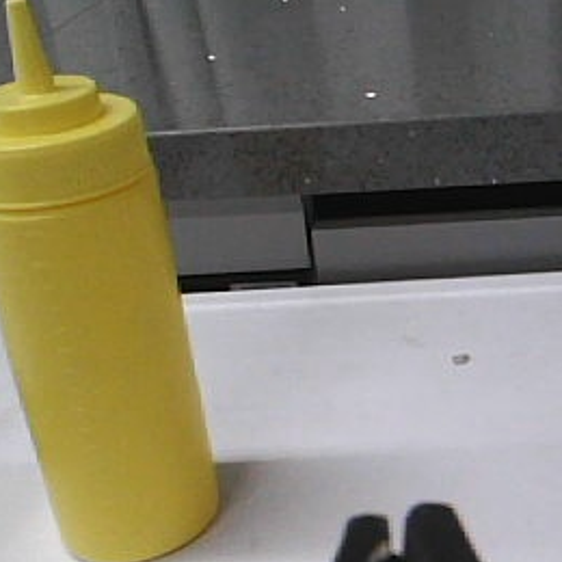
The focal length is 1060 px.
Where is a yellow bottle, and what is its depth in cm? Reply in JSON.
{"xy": [52, 161], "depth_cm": 32.7}
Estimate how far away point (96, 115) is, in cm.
34.0
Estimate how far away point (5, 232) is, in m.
0.334
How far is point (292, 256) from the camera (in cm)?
61.2
